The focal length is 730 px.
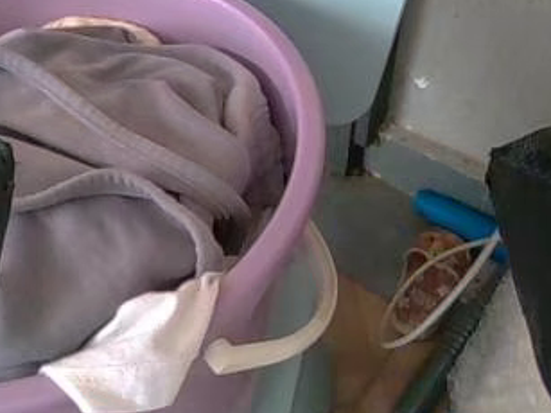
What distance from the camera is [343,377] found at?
0.945 m

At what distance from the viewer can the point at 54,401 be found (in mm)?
281

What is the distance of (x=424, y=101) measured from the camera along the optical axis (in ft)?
3.185

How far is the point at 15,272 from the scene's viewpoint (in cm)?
29.4

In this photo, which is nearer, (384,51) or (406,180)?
(384,51)

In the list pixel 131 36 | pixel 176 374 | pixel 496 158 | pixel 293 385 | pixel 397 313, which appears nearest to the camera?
pixel 496 158

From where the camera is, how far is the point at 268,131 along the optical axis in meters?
0.394

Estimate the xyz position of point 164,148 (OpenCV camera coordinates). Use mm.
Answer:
(-53, -28, 338)

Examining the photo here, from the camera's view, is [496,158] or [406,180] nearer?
[496,158]

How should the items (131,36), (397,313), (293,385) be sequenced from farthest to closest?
(397,313)
(293,385)
(131,36)

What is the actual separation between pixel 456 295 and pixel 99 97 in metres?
0.673

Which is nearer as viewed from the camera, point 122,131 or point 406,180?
point 122,131

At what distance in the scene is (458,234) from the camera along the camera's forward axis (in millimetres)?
993

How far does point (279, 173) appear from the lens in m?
0.385

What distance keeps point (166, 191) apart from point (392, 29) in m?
0.231

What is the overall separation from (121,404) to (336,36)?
312mm

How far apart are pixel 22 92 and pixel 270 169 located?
0.133 meters

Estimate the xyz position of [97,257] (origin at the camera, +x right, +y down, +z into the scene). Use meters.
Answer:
(-0.075, 0.021, 0.303)

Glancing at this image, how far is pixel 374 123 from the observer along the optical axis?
3.326 feet

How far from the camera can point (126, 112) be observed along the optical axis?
0.362 metres

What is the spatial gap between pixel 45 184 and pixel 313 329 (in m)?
0.140

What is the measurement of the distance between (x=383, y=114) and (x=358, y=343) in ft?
1.000

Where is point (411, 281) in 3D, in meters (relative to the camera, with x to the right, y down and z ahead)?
(0.171, 0.092, 0.971)
